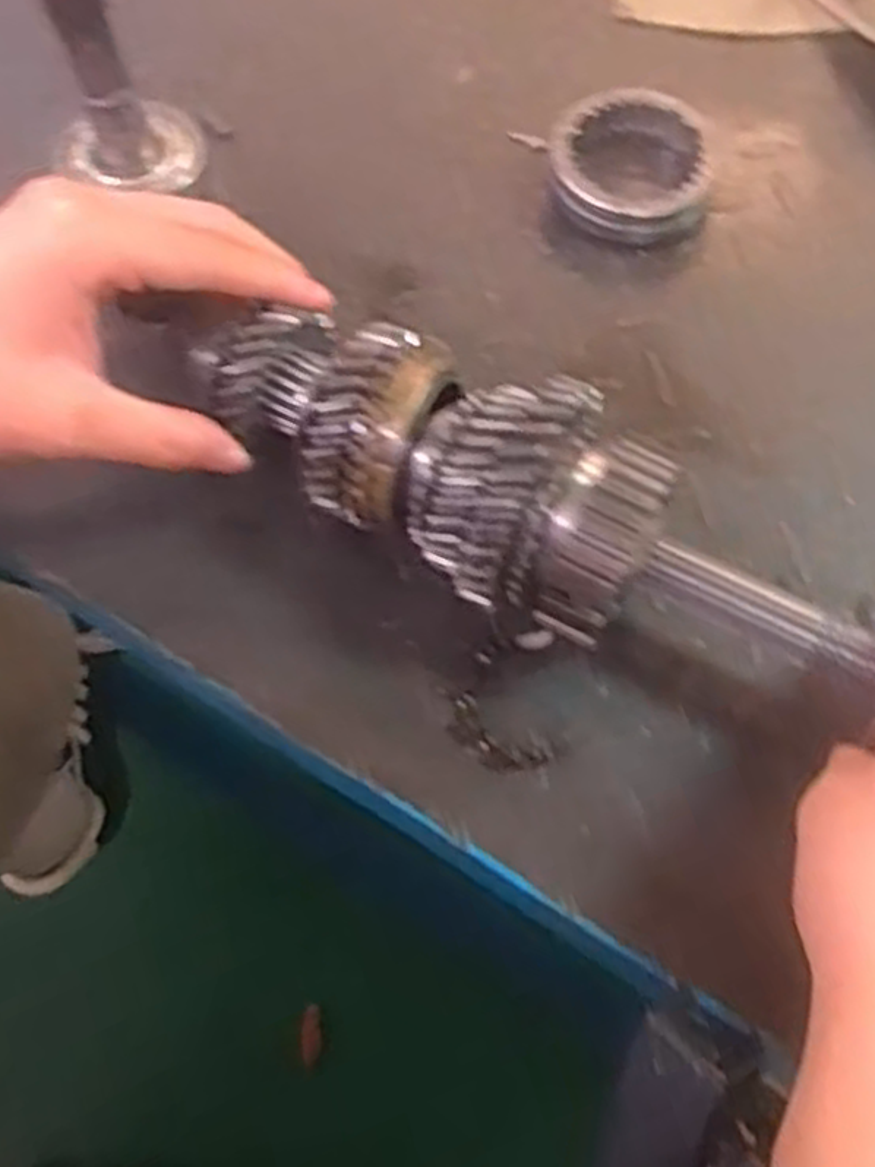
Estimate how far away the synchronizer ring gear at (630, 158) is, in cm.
46.5
